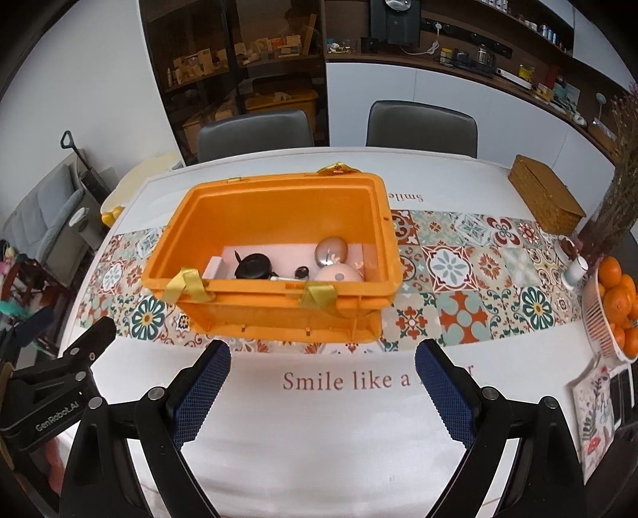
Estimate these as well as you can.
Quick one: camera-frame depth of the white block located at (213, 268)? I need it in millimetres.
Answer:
368
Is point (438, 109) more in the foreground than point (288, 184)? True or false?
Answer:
false
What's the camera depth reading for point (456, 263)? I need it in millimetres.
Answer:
406
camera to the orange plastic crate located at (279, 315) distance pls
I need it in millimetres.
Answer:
300
